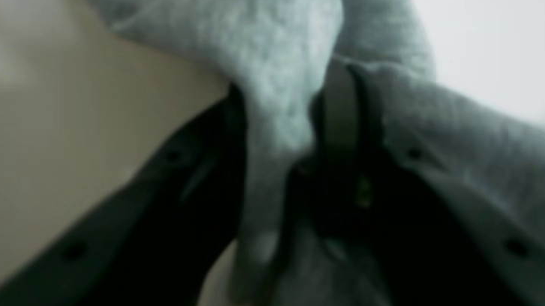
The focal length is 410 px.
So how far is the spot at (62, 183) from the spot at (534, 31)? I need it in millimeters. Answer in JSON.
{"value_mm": 149}
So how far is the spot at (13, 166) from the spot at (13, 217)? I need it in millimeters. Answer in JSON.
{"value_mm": 13}
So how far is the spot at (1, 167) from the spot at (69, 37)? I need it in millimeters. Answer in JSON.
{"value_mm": 39}
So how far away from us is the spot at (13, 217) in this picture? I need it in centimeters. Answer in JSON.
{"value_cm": 11.1}
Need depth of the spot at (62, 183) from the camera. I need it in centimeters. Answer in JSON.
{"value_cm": 11.3}
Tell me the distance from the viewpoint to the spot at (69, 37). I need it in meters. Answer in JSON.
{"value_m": 0.114}
